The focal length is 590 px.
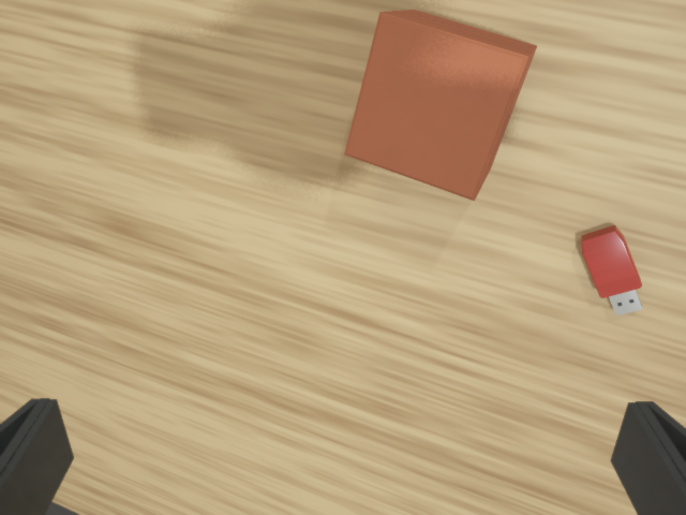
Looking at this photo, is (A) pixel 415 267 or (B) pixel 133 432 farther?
(B) pixel 133 432

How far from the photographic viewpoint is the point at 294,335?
0.364m

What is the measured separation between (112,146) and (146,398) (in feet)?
0.609

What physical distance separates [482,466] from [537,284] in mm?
123

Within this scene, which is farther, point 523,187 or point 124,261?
point 124,261

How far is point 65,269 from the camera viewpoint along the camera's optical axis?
0.411 metres

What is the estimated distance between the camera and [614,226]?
0.892ft

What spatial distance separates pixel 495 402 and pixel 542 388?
0.028 m

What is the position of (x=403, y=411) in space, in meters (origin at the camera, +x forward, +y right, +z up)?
(0.357, 0.036, -0.093)

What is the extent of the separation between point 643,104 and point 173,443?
14.82 inches

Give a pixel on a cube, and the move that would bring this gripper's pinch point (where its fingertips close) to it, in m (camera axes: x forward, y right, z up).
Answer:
(436, 100), offset (0.125, 0.036, 0.089)

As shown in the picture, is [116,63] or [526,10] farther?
[116,63]

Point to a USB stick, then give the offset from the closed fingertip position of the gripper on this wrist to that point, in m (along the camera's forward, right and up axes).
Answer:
(612, 268), offset (0.173, 0.124, 0.024)

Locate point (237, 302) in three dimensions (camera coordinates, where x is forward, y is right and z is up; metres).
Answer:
(0.369, -0.066, -0.028)

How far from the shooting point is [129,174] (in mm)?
361

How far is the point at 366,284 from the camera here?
0.333 meters

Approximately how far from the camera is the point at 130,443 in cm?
45.9

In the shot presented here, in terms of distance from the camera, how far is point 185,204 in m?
0.355

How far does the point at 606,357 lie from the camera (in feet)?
0.987
